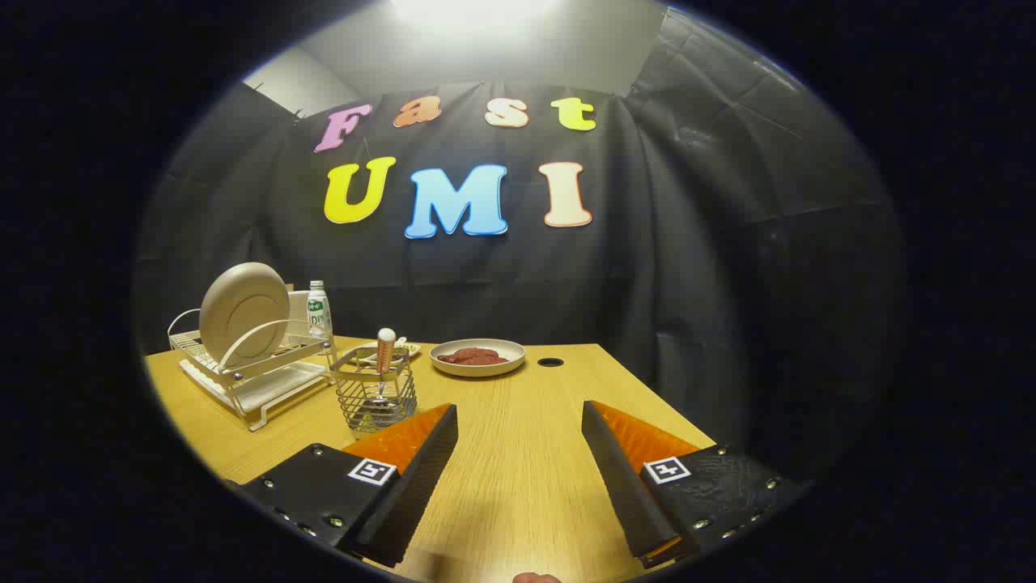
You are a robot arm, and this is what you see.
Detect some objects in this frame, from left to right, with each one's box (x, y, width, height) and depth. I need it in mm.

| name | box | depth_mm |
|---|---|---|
| white plastic bottle | [307, 280, 26, 58] | 479 |
| yellow letter U | [325, 156, 71, 67] | 765 |
| blue letter M | [405, 164, 102, 75] | 822 |
| white shallow bowl | [429, 338, 96, 39] | 562 |
| peach letter I | [538, 162, 54, 66] | 842 |

